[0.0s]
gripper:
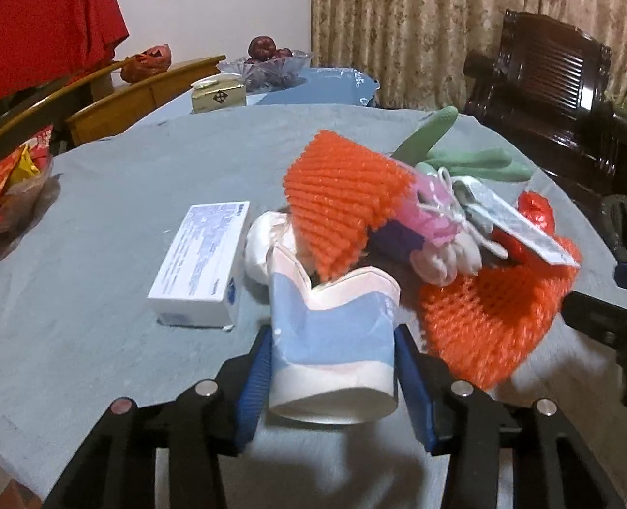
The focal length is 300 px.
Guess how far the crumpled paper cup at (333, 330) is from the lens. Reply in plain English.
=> Along the camera's viewing axis, the crumpled paper cup at (333, 330) is 11.7 cm out.
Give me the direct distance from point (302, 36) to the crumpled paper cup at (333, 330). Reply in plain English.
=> The crumpled paper cup at (333, 330) lies at a distance from point (302, 36) of about 265.6 cm.
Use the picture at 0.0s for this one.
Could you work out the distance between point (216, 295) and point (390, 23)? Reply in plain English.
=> A string stretched from point (216, 295) to point (390, 23) would measure 234.1 cm.
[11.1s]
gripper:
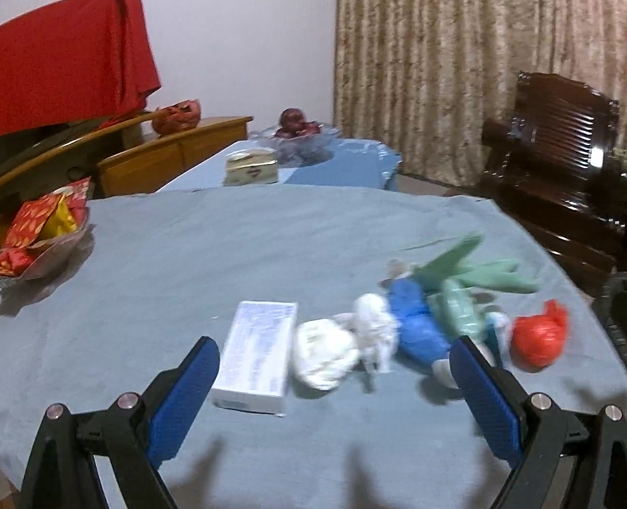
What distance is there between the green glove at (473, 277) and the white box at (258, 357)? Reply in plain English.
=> The straight-line distance between the green glove at (473, 277) and the white box at (258, 357) is 19.1 cm.
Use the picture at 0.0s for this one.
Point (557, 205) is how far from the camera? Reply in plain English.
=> Measured from the camera, point (557, 205) is 23.9 cm away.
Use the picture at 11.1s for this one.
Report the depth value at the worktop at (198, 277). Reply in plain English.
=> As far as I can tell, the worktop at (198, 277) is 36.7 cm from the camera.
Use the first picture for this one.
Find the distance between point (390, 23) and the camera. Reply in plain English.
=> Point (390, 23) lies at roughly 163.9 cm from the camera.
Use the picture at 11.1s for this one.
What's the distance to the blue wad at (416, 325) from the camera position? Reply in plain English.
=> The camera depth at the blue wad at (416, 325) is 23.3 cm.
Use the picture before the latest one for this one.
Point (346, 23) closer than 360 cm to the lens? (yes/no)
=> yes
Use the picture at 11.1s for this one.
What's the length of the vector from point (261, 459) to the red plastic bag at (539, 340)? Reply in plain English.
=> From point (261, 459) to the red plastic bag at (539, 340) it is 25.2 cm.
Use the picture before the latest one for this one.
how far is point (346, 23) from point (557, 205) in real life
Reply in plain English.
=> Straight-line distance, point (557, 205) to point (346, 23): 238.5 cm.
